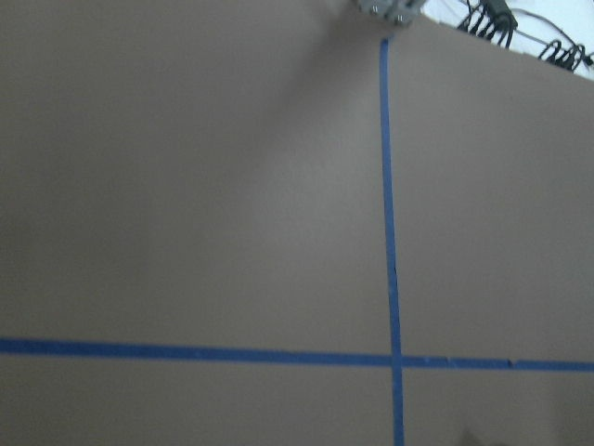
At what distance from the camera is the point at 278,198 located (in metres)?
0.367

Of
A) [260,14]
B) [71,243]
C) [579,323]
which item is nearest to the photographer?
[71,243]

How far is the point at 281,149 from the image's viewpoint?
15.08 inches

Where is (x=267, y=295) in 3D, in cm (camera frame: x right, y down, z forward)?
(-2.3, 5.5, 33.7)

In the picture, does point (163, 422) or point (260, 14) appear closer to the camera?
point (163, 422)

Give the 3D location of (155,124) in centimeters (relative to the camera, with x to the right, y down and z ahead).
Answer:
(-11.4, -8.0, 34.5)

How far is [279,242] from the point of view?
35.4 cm

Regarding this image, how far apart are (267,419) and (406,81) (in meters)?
0.363

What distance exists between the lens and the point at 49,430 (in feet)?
0.859

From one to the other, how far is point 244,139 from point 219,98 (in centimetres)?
4.2

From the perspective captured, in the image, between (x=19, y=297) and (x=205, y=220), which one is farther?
(x=205, y=220)

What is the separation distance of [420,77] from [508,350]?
0.299m

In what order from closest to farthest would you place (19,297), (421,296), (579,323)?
(19,297), (421,296), (579,323)

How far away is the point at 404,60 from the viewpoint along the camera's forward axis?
0.478 m

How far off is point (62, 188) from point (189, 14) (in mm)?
197

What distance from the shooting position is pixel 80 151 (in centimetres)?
31.7

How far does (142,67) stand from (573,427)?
1.693 ft

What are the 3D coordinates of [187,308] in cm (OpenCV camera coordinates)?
(-8.0, 6.0, 31.3)

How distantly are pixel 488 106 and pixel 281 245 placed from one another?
0.325 metres

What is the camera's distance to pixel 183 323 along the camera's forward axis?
0.309 metres

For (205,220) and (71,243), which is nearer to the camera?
(71,243)

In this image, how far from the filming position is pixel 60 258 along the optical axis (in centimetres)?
29.2

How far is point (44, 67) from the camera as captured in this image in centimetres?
32.6
